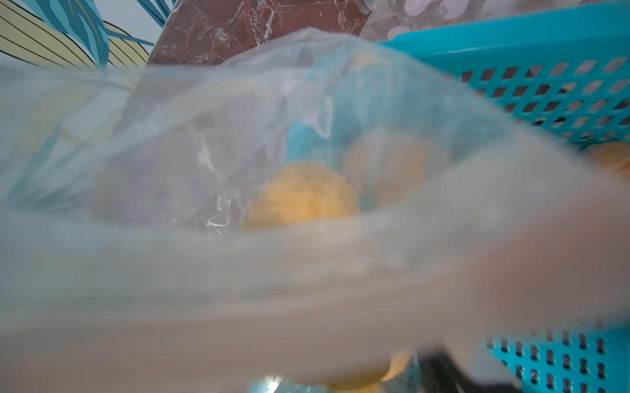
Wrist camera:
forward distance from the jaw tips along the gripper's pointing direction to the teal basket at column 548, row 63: 2.9 inches
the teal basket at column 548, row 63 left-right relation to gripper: right
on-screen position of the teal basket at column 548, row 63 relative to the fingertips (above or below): above
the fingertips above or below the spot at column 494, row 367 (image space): above
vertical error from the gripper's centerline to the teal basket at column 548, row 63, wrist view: up 3.7 inches
